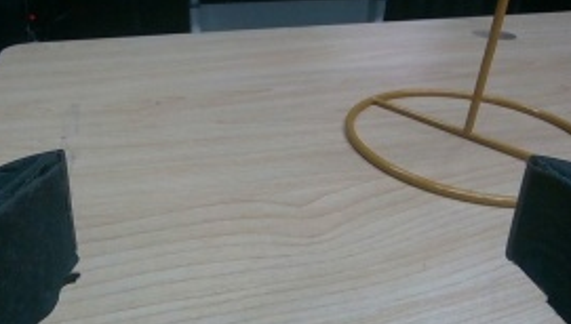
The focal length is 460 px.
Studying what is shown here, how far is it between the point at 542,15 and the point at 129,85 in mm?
589

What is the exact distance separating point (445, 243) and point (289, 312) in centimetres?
8.5

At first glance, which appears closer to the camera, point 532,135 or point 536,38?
point 532,135

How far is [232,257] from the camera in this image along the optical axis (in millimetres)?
199

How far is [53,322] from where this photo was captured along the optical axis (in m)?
0.16

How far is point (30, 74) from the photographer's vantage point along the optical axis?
0.39 m

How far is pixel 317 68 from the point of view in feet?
1.40

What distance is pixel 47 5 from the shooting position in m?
1.74

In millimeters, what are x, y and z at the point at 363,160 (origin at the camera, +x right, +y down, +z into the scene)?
(46, -1, 280)

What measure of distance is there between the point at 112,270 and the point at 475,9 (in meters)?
2.63

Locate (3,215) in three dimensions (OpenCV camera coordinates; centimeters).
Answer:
(-4.2, 0.8, 6.4)

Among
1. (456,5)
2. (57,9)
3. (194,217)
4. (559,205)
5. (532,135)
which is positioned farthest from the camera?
(456,5)

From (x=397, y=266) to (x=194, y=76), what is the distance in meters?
0.26

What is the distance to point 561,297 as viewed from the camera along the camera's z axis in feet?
0.28

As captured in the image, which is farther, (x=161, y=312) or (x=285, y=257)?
(x=285, y=257)

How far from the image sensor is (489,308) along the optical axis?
183mm

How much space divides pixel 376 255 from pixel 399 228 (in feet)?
0.08

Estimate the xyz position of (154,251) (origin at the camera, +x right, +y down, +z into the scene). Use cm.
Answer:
(-5.8, 4.0, 19.9)

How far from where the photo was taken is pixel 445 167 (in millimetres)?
276

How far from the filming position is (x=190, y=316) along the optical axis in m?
0.17

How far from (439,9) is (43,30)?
73.98 inches

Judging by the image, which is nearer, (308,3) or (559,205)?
(559,205)

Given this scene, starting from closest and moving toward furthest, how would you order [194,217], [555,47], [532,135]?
[194,217]
[532,135]
[555,47]
